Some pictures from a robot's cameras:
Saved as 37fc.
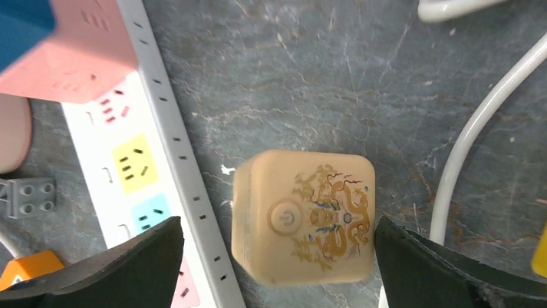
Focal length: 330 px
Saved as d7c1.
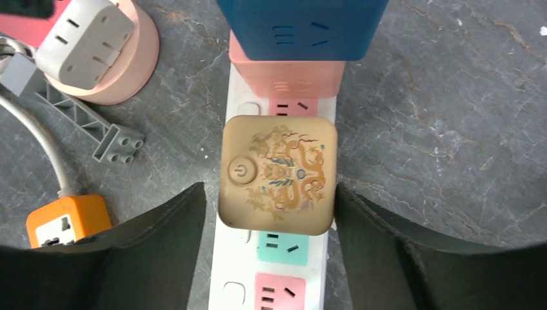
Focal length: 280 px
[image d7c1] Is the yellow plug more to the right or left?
left
